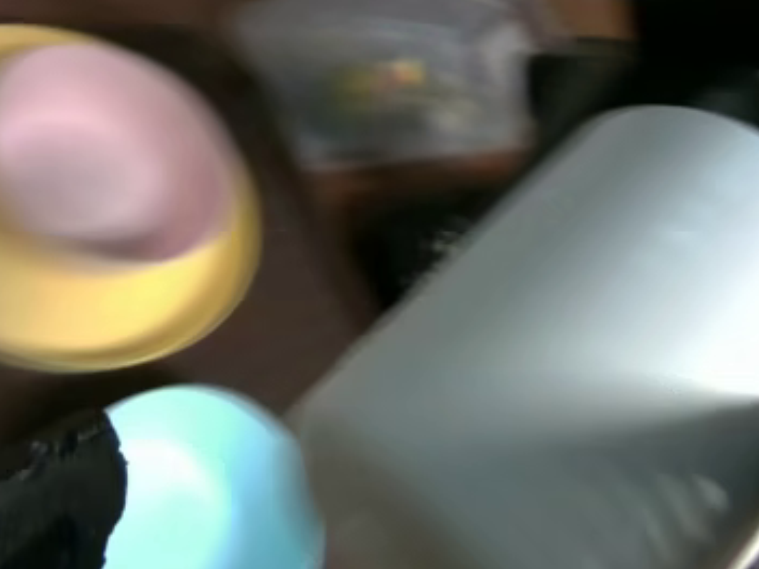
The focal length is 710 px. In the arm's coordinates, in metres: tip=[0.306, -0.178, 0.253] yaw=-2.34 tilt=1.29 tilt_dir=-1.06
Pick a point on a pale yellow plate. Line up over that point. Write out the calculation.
Pale yellow plate: pixel (57, 312)
Where the gripper would land: (437, 455)
Gap right in the image ≈ -0.001 m
Gap up in the image ≈ 0.135 m
Image right, in the arm's axes = (cos(yaw), sin(yaw)) = (cos(-2.34), sin(-2.34)) = (-0.696, -0.718)
Image up, in the arm's axes = (-sin(yaw), cos(yaw)) = (0.718, -0.696)
Move = gap right * image right + gap up * image up = -0.001 * (-0.696, -0.718) + 0.135 * (0.718, -0.696) = (0.098, -0.093) m
Target = tip + move = (0.306, -0.178) + (0.098, -0.093) = (0.404, -0.271) m
Length of the move = sqrt(0.098^2 + (-0.093)^2) = 0.135 m
Already lined up (within 0.02 m)? 0.135 >= 0.02, so no
